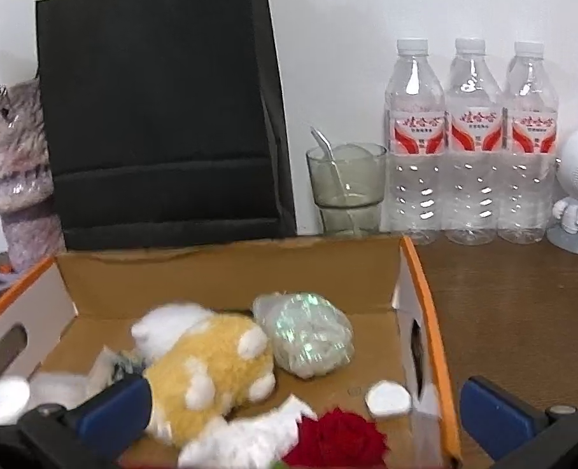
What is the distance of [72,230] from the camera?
498mm

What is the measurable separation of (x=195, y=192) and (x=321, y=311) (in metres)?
0.206

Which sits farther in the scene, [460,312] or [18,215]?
[18,215]

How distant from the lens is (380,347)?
35.2 centimetres

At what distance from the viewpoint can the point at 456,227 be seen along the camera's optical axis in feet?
1.662

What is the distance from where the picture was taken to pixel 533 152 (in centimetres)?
44.7

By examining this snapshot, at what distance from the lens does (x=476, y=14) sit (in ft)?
1.482

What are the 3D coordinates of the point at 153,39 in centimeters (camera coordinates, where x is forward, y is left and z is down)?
(41.8, 13.2, -19.0)

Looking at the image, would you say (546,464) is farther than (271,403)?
No

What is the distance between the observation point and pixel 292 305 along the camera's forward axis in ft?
1.050

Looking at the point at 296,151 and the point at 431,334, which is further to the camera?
the point at 296,151

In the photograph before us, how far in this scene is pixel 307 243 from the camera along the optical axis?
1.242 ft

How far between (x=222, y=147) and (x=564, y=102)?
389 mm

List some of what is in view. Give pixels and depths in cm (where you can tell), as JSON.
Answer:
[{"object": "yellow-and-white plush toy", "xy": [211, 359], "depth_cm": 27.6}, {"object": "white lid", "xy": [2, 396], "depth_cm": 24.4}, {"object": "small white shell", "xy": [386, 396], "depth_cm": 28.7}, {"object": "glass", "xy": [346, 187]}]

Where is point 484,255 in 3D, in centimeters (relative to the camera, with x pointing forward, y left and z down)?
(47.8, -20.9, 2.1)

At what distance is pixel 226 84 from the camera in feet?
1.363

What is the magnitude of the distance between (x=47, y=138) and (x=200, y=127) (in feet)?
0.592

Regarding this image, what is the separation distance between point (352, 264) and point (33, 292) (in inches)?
11.04
